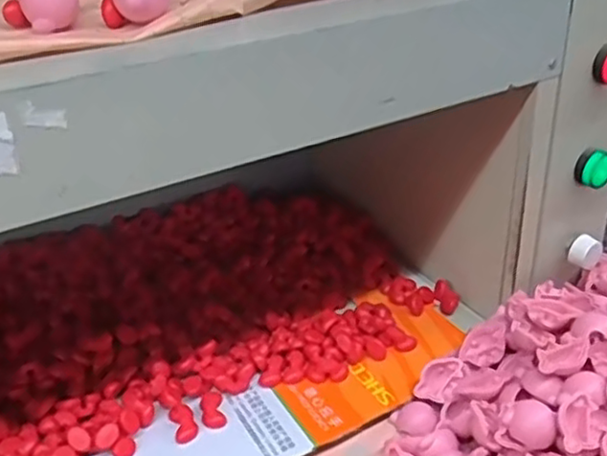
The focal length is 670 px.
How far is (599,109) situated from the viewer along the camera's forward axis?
0.465 m

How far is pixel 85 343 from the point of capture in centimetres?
48.0

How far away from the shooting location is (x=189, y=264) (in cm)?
59.4

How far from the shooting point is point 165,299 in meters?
0.570

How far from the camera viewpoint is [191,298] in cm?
56.6

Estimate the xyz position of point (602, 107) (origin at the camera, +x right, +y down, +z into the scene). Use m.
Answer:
(0.207, -0.083, 0.464)

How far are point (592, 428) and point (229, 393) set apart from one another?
238 millimetres

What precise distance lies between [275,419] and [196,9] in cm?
27.3

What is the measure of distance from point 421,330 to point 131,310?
0.234 metres

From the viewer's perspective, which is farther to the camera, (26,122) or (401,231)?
(401,231)

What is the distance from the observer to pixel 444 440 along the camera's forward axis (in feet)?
1.394

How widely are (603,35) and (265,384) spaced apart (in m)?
0.329

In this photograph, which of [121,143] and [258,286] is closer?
[121,143]

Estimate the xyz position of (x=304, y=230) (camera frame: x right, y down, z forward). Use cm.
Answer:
(0.1, 0.2, 62.1)

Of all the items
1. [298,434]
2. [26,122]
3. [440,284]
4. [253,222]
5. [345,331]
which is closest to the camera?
[26,122]

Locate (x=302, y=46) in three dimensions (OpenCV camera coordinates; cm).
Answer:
(-0.1, -8.9, 32.6)

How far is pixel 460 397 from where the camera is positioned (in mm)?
453

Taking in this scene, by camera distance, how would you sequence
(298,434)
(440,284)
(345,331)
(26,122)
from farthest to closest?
(440,284)
(345,331)
(298,434)
(26,122)

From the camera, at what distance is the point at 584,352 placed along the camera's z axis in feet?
1.387

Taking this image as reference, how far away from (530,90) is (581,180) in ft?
0.321

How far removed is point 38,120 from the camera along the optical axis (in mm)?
274

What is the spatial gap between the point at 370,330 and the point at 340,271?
0.086m

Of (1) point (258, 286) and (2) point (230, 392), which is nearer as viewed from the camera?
(2) point (230, 392)
